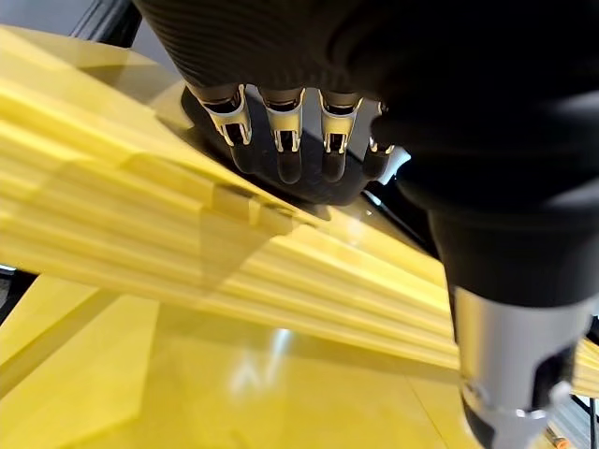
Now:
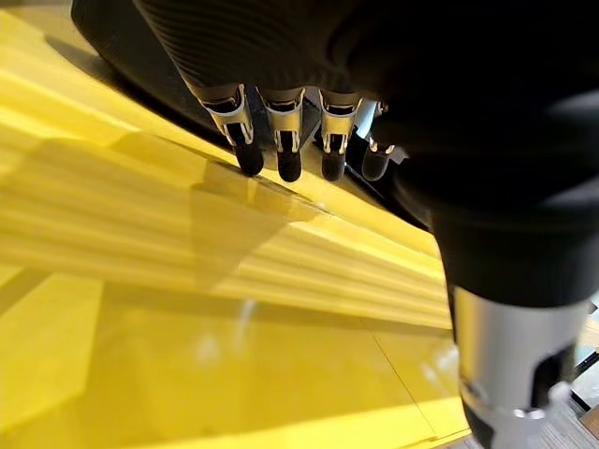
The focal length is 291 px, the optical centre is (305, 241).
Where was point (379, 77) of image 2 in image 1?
on the gripper
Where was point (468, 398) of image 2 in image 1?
on the gripper
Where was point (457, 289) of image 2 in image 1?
on the gripper
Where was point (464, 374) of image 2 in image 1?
on the gripper
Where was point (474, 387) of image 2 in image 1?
on the gripper
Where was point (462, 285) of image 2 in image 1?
on the gripper
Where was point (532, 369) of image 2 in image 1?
on the gripper
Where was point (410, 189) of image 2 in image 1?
on the gripper
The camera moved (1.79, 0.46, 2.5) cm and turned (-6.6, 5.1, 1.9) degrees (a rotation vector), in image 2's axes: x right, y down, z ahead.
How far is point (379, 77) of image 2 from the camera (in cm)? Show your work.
In image 1: it moves with the camera, so can't triangulate
Depth ≈ 5.9 cm
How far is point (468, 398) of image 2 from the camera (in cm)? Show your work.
In image 1: it moves with the camera, so can't triangulate
Depth ≈ 7.5 cm
